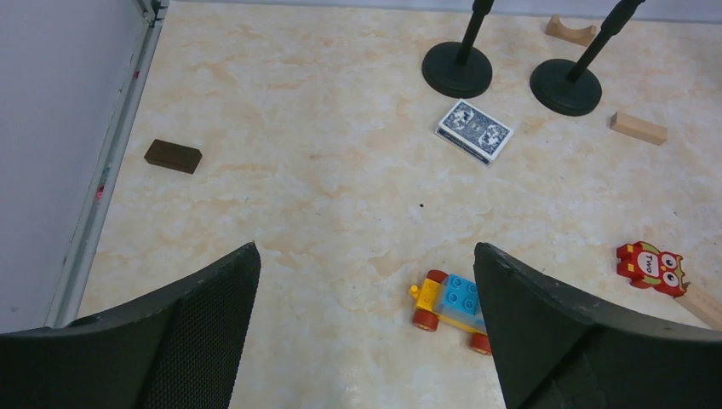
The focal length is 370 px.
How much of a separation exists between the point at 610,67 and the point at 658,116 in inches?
4.43

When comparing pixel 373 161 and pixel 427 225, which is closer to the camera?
pixel 427 225

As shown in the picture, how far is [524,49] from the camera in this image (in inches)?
24.28

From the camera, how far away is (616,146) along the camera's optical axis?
1.759 ft

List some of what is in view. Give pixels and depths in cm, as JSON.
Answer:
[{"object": "small dark block", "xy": [173, 155], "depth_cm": 45.2}]

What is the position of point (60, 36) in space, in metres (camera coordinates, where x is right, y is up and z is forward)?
(-0.368, 0.202, 0.437)

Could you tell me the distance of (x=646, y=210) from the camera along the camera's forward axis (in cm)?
48.9

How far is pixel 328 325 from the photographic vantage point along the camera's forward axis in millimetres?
389

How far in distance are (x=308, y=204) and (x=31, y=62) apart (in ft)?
1.099

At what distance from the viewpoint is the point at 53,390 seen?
5.5cm

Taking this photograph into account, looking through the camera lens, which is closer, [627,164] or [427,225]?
[427,225]

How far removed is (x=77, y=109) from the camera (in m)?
0.463

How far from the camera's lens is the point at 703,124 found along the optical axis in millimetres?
570

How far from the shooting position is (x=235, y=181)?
458mm

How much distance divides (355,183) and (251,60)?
10.37 inches

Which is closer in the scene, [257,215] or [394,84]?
[257,215]

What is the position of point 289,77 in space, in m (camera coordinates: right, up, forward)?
(-0.115, 0.189, 0.545)

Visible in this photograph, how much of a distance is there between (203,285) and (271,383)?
30.8cm
